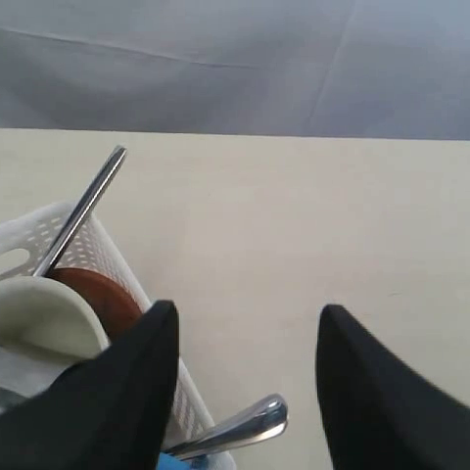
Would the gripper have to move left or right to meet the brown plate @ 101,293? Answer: left
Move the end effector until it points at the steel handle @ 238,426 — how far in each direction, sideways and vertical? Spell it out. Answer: left zero centimetres, down nine centimetres
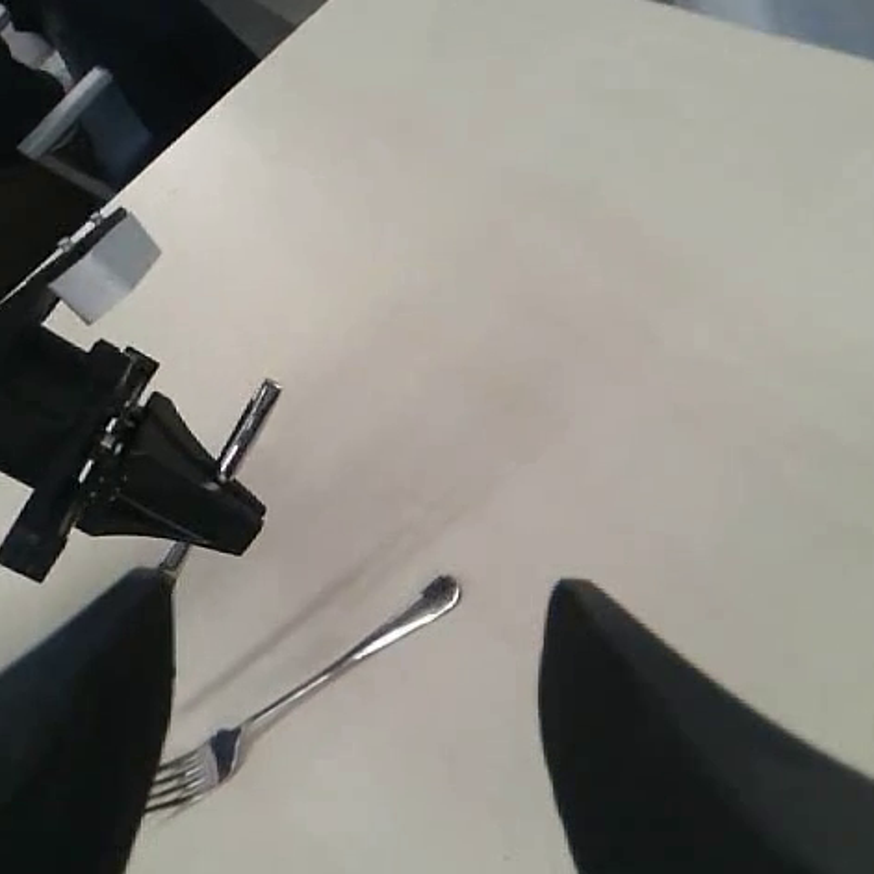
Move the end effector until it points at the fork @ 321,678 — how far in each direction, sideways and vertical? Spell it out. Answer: left one centimetre, down twenty-one centimetres
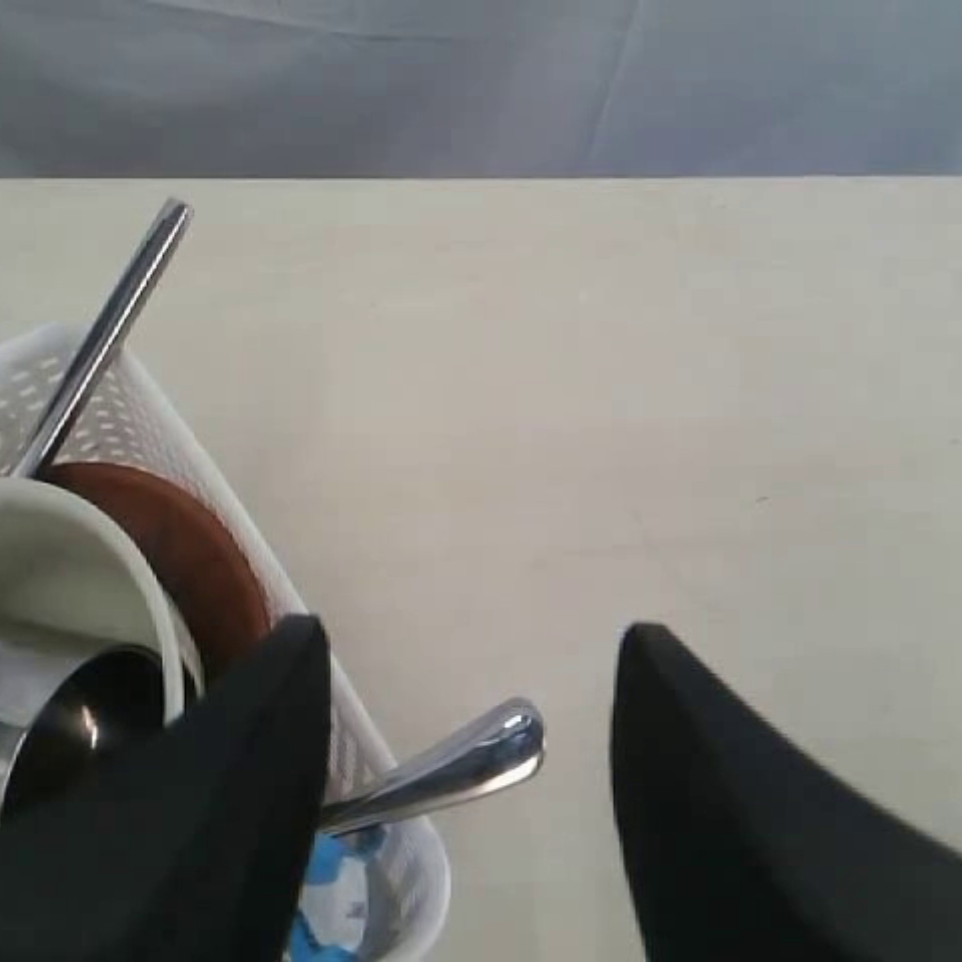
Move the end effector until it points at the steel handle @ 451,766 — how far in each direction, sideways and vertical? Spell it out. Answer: left zero centimetres, down seven centimetres
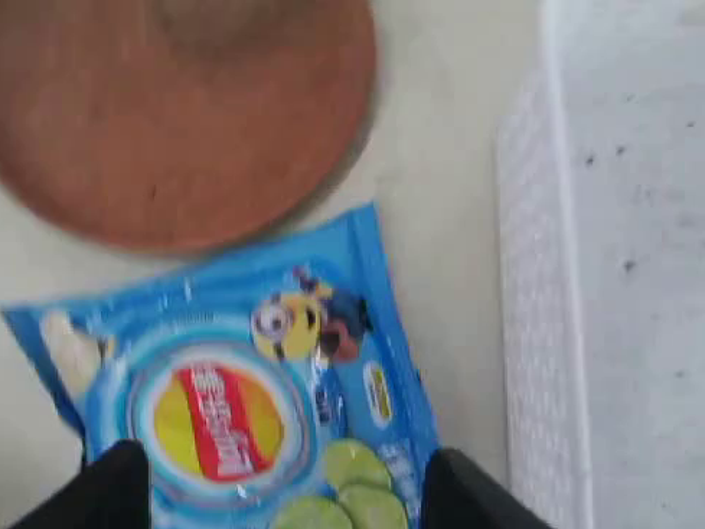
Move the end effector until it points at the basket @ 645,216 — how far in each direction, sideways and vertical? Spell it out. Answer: right thirteen centimetres, up two centimetres
